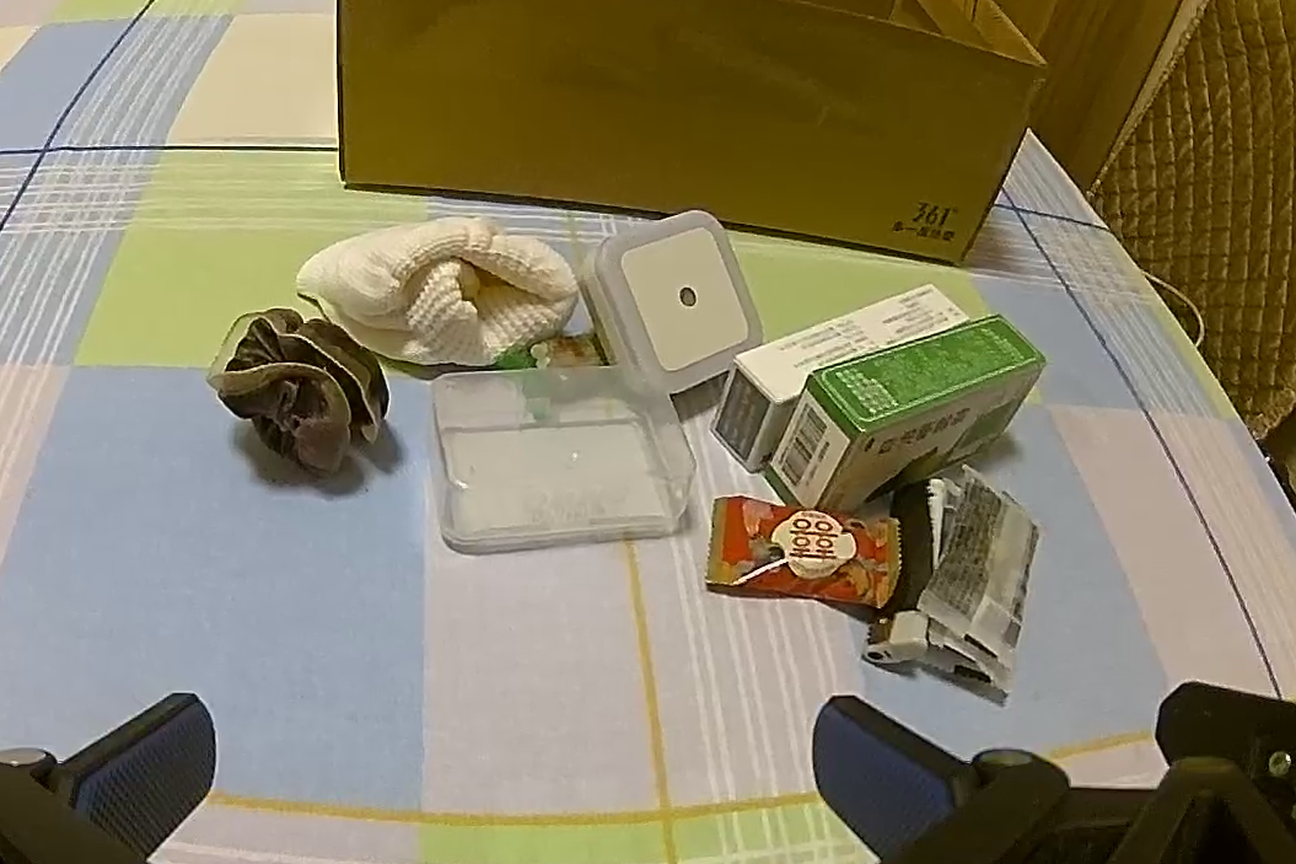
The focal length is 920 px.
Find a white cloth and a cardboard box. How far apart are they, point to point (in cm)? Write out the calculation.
White cloth: pixel (455, 290), depth ≈ 32.6 cm
Cardboard box: pixel (585, 30), depth ≈ 35.7 cm
Offset across the image ≈ 13.3 cm
Depth offset = 35.7 - 32.6 = 3.1 cm
Distance = √(offset across the image² + depth offset²) = √(13.3² + 3.1²) = 13.7 cm
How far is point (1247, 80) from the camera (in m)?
0.69
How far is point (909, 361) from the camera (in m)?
0.31
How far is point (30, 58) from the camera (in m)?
0.49
